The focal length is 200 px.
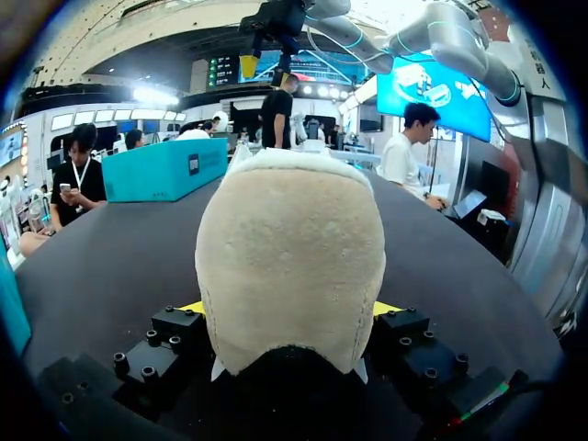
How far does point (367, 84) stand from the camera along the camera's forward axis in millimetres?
4235

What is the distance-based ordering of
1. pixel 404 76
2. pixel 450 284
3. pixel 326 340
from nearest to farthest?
pixel 326 340
pixel 450 284
pixel 404 76

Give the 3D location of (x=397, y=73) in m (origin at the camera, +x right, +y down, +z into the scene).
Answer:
(0.824, -1.183, 1.004)

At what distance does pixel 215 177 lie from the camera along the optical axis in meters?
0.601

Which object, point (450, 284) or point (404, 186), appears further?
point (404, 186)

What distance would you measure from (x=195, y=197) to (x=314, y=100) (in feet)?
20.055

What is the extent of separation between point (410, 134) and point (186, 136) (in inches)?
67.36

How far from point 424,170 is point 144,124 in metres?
6.787

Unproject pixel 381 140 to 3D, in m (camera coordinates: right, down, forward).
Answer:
(2.386, -2.260, 4.433)

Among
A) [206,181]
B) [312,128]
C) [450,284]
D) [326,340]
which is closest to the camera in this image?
[326,340]

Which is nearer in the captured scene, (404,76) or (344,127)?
(404,76)

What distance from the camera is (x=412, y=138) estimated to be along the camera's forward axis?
3.232 ft

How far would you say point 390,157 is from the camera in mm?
992

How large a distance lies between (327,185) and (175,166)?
1.428 ft

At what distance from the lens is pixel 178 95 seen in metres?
4.467

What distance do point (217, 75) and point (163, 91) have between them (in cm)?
178.1

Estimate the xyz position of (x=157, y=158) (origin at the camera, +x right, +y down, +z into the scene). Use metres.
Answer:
(-0.300, -0.148, 0.339)

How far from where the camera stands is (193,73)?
13.944 feet

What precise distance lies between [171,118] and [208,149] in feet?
20.799

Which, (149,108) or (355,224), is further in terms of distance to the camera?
(149,108)

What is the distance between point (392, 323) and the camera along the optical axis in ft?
0.210

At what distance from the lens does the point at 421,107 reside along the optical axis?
82.8cm

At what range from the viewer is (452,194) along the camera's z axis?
1.321 meters
